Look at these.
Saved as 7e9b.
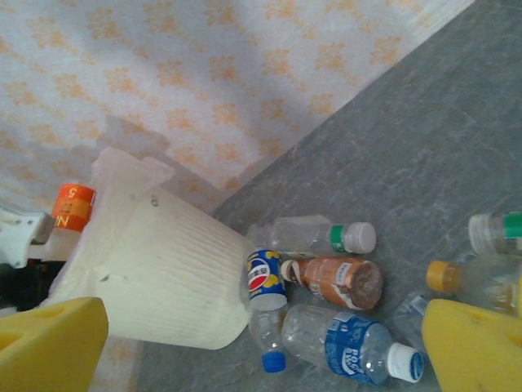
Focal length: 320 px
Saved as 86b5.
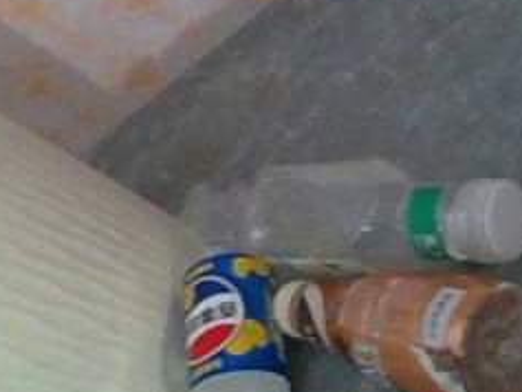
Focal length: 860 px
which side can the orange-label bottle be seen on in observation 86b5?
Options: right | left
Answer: right
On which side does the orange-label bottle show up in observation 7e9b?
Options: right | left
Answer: right
